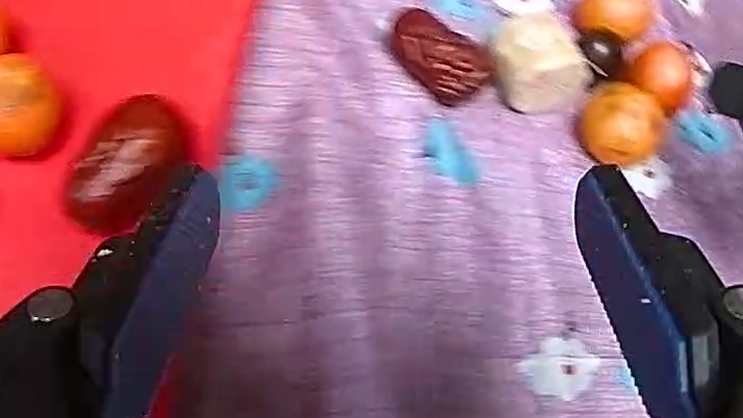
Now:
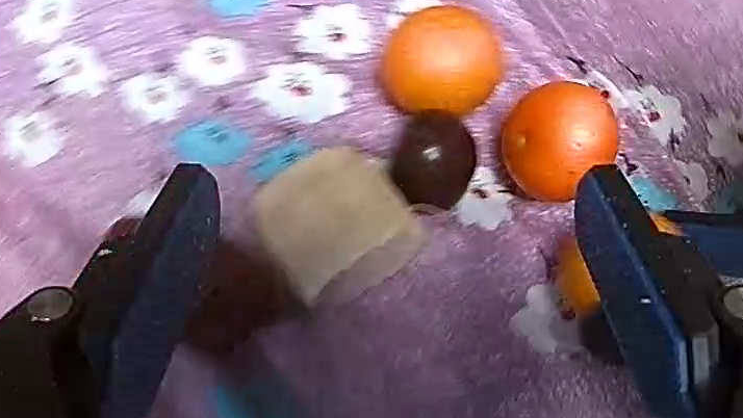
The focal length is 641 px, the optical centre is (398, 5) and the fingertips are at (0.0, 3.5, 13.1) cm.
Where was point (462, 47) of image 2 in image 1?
[633, 3]
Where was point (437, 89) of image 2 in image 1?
[612, 17]
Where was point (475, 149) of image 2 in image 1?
[620, 63]
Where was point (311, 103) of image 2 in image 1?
[527, 7]
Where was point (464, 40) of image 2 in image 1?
[635, 0]
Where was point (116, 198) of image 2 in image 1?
[391, 11]
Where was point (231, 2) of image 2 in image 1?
out of view
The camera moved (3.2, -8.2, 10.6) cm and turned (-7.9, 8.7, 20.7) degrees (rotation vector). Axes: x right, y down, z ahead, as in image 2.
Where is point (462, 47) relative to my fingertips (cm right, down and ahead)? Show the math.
Same point in image 1: (633, 3)
Lens distortion: small
With the camera's turn undone = (633, 3) rotated by (7.9, -8.7, -20.7) degrees = (502, -147)
Shift in y = -147 - 47 = -194 px
Pixels from centre = -147 - 5 = -152 px
Depth = (focal length * move down - pixels from centre * move ahead) / shift = (641 * (-8.2) - (-152) * 10.6) / (-194) = (-5256.2 - (-1611.2)) / (-194) = -3645 / (-194) = 18.8 cm
Right of the camera = (x - centre x) * depth / focal length = (462 - 398) * 18.8 / 641 = 1.9 cm
Down from the camera = (y - centre y) * depth / focal length = (47 - 5) * 18.8 / 641 = 1.2 cm
From the fingertips = (right, down, depth) - fingertips = (1.9, 1.2, 18.8) - (0.0, 3.5, 13.1) = (1.9, -2.3, 5.7) cm
Would closing now pinch that exact spot? no
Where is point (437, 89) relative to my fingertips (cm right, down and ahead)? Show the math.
Same point in image 1: (612, 17)
Lens distortion: small
With the camera's turn undone = (612, 17) rotated by (7.9, -8.7, -20.7) degrees = (488, -127)
Shift in y = -127 - 89 = -216 px
Pixels from centre = -127 - 5 = -132 px
Depth = (focal length * move down - pixels from centre * move ahead) / shift = (641 * (-8.2) - (-132) * 10.6) / (-216) = (-5256.2 - (-1399.2)) / (-216) = -3857 / (-216) = 17.9 cm
Right of the camera = (x - centre x) * depth / focal length = (437 - 398) * 17.9 / 641 = 1.1 cm
Down from the camera = (y - centre y) * depth / focal length = (89 - 5) * 17.9 / 641 = 2.3 cm
From the fingertips = (right, down, depth) - fingertips = (1.1, 2.3, 17.9) - (0.0, 3.5, 13.1) = (1.1, -1.2, 4.8) cm
Would closing now pinch that exact spot? no
